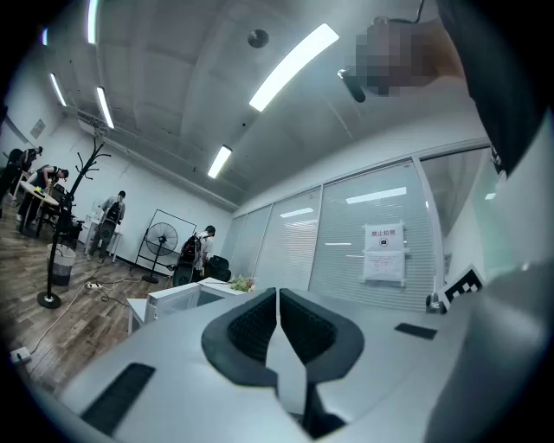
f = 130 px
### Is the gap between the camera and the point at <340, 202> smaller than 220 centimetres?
yep

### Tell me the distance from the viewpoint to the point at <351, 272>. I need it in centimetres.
Approximately 113.3 centimetres.

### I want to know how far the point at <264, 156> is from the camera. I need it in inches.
Roughly 132.4 inches.

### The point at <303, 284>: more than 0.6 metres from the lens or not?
yep

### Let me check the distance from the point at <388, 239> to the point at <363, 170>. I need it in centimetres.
Around 89.0 centimetres.

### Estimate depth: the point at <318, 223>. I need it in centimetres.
166.8 centimetres from the camera.

